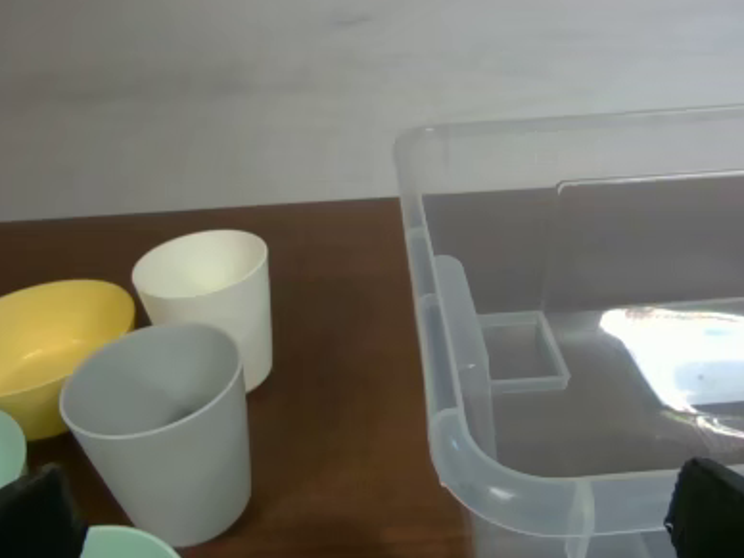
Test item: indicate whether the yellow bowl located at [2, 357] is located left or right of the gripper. Left.
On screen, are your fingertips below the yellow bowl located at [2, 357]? Yes.
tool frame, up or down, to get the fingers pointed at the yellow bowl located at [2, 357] Down.
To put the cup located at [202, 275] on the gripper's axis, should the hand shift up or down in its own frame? Down.
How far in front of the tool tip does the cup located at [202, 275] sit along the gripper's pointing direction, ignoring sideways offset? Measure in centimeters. About 26.8 cm.
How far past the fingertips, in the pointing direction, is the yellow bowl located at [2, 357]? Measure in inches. About 10.4 in.
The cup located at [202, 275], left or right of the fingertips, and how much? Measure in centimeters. Left: 10.9 cm.
